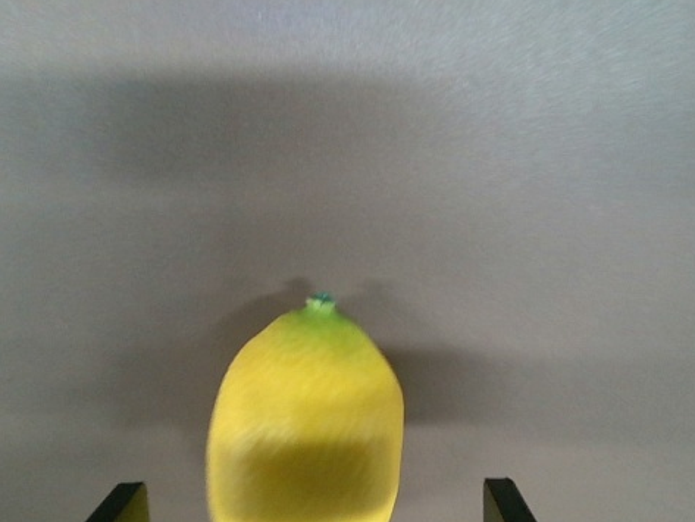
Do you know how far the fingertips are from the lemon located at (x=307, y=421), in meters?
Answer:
About 0.025 m from the lemon located at (x=307, y=421).
